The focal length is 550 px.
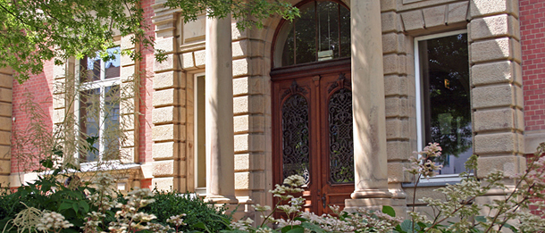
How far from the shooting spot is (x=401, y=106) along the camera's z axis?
9.62 metres

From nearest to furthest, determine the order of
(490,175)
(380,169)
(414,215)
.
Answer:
(490,175)
(414,215)
(380,169)

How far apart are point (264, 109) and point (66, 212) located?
7.56 metres

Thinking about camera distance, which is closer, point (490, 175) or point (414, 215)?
point (490, 175)

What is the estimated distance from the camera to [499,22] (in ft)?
28.9

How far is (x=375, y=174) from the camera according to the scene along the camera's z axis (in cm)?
847

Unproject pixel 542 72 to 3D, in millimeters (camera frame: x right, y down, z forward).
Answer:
(4334, -702, 8820)

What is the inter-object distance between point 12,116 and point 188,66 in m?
7.12

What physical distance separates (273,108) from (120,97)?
16.9 ft

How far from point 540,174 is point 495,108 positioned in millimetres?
6701

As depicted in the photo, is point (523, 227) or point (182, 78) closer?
point (523, 227)

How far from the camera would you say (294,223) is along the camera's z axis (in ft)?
11.4

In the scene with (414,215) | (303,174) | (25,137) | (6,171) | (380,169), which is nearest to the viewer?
(414,215)

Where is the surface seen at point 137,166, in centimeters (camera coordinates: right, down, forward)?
(-316, 117, 1284)

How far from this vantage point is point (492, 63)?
8.82 meters

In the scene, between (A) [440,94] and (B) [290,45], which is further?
(B) [290,45]

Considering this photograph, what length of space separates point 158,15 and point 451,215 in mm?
10918

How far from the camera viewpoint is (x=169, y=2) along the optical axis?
877cm

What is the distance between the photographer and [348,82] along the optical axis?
10.6 meters

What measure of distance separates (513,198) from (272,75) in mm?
8929

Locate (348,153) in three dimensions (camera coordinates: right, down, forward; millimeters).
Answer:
(1439, 707, 10359)

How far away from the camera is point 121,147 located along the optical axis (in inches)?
284

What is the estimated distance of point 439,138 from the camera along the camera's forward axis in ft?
31.7
